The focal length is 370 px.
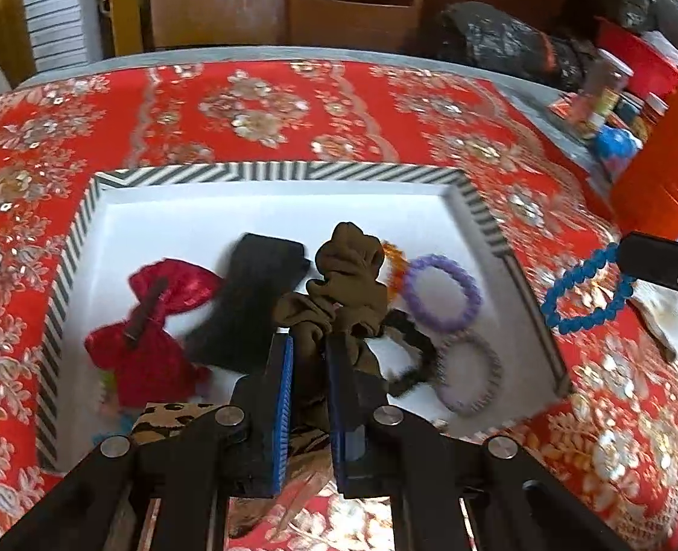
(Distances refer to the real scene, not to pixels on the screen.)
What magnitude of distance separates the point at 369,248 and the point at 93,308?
7.91 inches

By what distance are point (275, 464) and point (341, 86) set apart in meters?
0.496

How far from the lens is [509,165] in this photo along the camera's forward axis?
430mm

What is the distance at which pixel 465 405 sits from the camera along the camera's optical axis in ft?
0.762

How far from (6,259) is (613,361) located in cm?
55.9

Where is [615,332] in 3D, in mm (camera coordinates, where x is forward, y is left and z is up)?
(301, -285, -63)

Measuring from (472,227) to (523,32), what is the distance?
2.622ft

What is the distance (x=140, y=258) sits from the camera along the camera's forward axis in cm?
25.0

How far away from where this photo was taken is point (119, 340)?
7.47 inches

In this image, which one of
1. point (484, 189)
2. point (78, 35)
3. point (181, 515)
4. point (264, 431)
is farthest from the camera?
point (78, 35)

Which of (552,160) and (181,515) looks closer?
(181,515)

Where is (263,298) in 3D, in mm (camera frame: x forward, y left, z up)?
(216, 44, -14)

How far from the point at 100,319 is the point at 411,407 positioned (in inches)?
8.53

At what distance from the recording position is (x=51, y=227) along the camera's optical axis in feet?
0.822

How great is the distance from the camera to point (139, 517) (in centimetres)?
5.8

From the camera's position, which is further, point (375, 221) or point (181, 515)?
point (375, 221)

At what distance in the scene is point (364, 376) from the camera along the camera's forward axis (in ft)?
0.329

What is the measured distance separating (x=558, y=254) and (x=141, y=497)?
0.403 m

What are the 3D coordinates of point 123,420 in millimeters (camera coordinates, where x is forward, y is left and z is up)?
(179, 123, -88)

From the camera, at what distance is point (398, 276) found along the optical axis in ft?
0.926

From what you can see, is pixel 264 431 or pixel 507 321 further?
pixel 507 321

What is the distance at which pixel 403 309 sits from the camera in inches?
10.59

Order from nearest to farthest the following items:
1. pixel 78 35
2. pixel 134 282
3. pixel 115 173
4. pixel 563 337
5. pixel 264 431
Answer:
pixel 264 431 < pixel 134 282 < pixel 115 173 < pixel 563 337 < pixel 78 35
